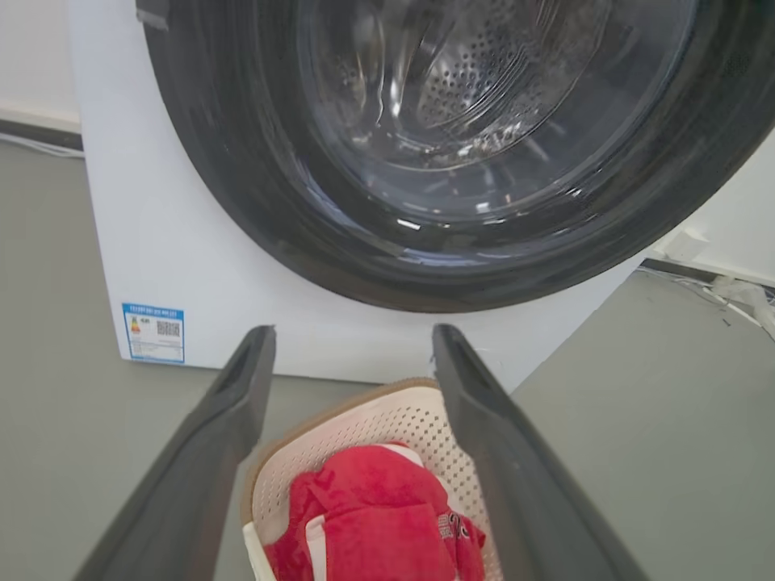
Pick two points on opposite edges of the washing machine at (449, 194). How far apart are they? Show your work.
True span ≈ 57.0 cm
Endpoints: (91, 194), (710, 194)
Span in pixels = 710 − 91 = 619 px
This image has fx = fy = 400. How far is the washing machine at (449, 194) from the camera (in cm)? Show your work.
Depth = focal length × true span ÷ span in pixels = 400 × 57.0 ÷ 619 = 36.8 cm
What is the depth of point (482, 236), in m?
0.395
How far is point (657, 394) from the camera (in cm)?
77.1
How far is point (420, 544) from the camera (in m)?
0.385
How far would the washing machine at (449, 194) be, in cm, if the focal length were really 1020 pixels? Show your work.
Depth = focal length × true span ÷ span in pixels = 1020 × 57.0 ÷ 619 = 93.9 cm
